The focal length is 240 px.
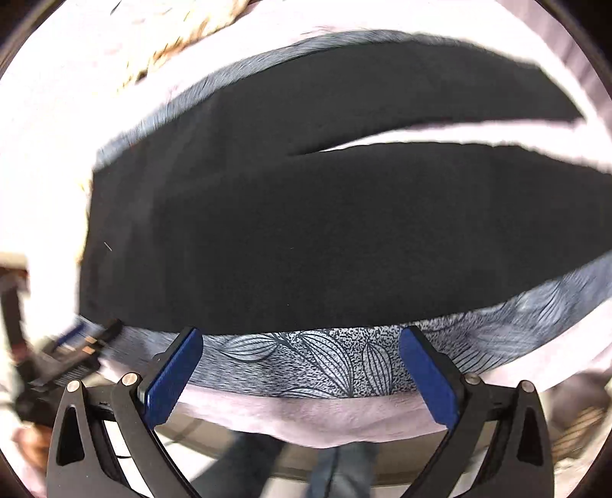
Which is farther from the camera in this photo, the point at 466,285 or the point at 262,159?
the point at 262,159

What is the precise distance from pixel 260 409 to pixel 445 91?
32.9cm

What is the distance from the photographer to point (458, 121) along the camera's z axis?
0.474 feet

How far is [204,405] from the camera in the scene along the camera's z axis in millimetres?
179

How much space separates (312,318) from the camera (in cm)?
15.2

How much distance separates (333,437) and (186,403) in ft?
0.486

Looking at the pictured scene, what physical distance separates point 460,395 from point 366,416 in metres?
0.103

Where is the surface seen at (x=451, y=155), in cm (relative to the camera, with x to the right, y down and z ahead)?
(11.0, -7.7, 13.5)

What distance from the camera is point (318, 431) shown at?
0.149m

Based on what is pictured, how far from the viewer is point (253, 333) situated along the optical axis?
0.164 metres

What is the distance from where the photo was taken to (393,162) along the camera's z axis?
0.473 ft

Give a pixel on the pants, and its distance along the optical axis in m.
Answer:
(306, 238), 0.156 m

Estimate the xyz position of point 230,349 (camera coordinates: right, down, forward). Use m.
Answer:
(-0.056, 0.070, 0.169)

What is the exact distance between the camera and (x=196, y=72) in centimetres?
26.2

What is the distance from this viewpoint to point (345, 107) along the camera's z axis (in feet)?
0.568

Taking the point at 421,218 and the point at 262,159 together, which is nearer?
the point at 421,218

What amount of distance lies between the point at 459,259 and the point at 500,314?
0.173 ft
